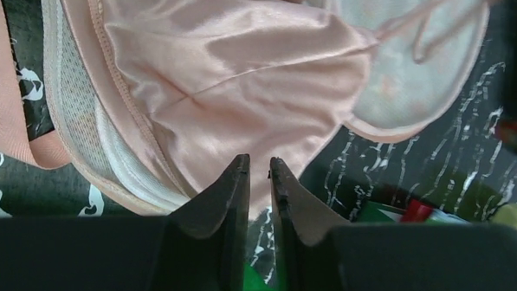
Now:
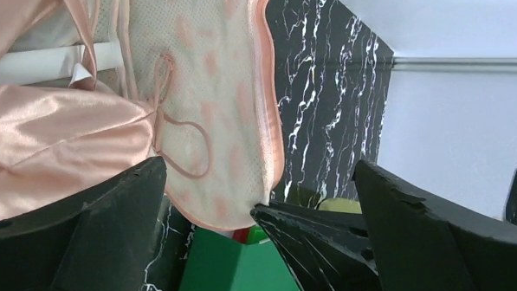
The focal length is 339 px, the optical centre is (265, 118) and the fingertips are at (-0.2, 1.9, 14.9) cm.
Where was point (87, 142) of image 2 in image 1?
[282, 76]
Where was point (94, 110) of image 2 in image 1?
[299, 32]
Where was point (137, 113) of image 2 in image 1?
[352, 43]
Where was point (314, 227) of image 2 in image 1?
out of view
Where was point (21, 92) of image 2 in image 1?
out of view
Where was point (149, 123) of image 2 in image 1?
[367, 60]
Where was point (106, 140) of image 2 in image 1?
[306, 76]
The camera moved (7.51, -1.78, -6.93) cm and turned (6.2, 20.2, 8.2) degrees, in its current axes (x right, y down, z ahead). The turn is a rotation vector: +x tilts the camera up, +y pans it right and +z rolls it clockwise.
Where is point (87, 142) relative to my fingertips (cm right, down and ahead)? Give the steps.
In image 1: (282, 76)
Lens distortion: small
With the camera's turn undone = (282, 76) rotated by (-6.2, -20.2, -8.2) degrees = (156, 119)
Shift in x = 156 - 87 = 69 px
Pixels from centre = 156 - 265 = -109 px
Depth = (focal length · move right - pixels from centre · move ahead) / shift = (339 · 7.51 - (-109) · (-6.93)) / 69 = (2545.89 - 755.37) / 69 = 1790.52 / 69 = 25.9 cm
Right of the camera = (x - centre x) · depth / focal length = (87 - 265) · 25.9 / 339 = -13.6 cm
Down from the camera = (y - centre y) · depth / focal length = (142 - 118) · 25.9 / 339 = 1.8 cm
From the fingertips = (right, down, depth) - fingertips = (-13.6, 1.8, 25.9) - (-0.2, 1.9, 14.9) = (-13.4, -0.1, 11.0) cm
Between the fingers? no
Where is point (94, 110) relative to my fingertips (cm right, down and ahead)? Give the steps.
In image 1: (299, 32)
Lens distortion: small
With the camera's turn undone = (299, 32) rotated by (-6.2, -20.2, -8.2) degrees = (168, 73)
Shift in x = 168 - 94 = 74 px
Pixels from centre = 168 - 265 = -97 px
Depth = (focal length · move right - pixels from centre · move ahead) / shift = (339 · 7.51 - (-97) · (-6.93)) / 74 = (2545.89 - 672.21) / 74 = 1873.68 / 74 = 25.3 cm
Right of the camera = (x - centre x) · depth / focal length = (94 - 265) · 25.3 / 339 = -12.8 cm
Down from the camera = (y - centre y) · depth / focal length = (110 - 118) · 25.3 / 339 = -0.6 cm
From the fingertips = (right, down, depth) - fingertips = (-12.8, -0.6, 25.3) - (-0.2, 1.9, 14.9) = (-12.6, -2.5, 10.4) cm
Between the fingers? no
